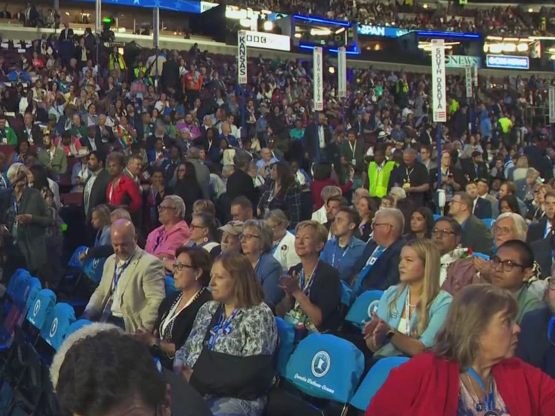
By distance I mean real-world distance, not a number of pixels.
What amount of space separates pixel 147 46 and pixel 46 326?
25377mm

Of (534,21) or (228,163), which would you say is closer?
(228,163)

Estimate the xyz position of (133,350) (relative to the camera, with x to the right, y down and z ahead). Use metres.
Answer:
(-0.34, 0.33, 1.87)

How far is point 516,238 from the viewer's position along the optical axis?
531 centimetres

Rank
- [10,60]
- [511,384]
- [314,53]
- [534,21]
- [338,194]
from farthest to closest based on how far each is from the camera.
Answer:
[534,21] > [10,60] > [314,53] > [338,194] > [511,384]

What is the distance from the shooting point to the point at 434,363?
2526 millimetres

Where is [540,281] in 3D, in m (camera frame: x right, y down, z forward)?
(1.57, 0.44, 4.74)

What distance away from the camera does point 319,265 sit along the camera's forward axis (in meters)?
5.41

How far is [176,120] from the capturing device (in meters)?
16.4

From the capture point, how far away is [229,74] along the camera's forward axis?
2586cm

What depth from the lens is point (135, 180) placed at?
969cm

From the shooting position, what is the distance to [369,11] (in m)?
42.8

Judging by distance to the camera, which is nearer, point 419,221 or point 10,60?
point 419,221

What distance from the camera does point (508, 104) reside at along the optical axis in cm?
3133

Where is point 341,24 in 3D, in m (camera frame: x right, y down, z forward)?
(2.94, -8.48, 36.70)

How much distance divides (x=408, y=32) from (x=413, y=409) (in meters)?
39.9

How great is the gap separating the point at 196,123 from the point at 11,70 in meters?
5.22

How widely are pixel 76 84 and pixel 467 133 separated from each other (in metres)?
10.3

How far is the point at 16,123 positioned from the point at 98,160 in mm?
4890

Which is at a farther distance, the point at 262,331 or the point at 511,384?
the point at 262,331

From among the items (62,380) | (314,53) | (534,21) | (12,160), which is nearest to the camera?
(62,380)

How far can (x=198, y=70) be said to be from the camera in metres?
22.8

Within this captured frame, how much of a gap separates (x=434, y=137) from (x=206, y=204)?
47.7 ft
